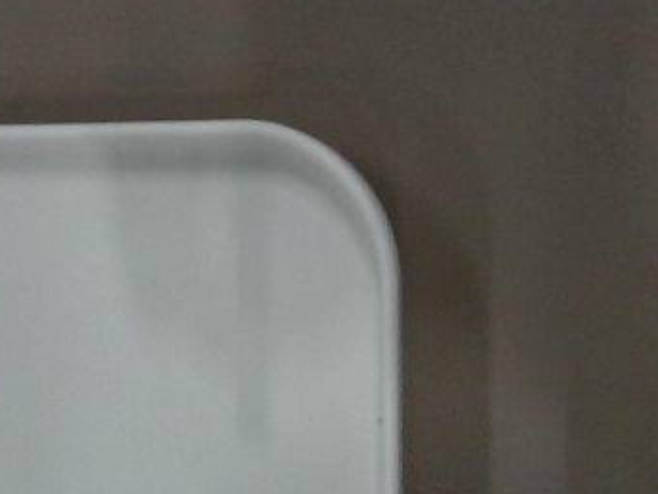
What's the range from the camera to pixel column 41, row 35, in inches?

8.6in

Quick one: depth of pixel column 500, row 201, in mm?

184mm

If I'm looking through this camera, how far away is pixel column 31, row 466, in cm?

21.4cm

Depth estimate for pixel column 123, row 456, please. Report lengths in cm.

21.0cm

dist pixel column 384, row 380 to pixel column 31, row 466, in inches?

3.5in

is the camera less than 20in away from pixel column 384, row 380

yes

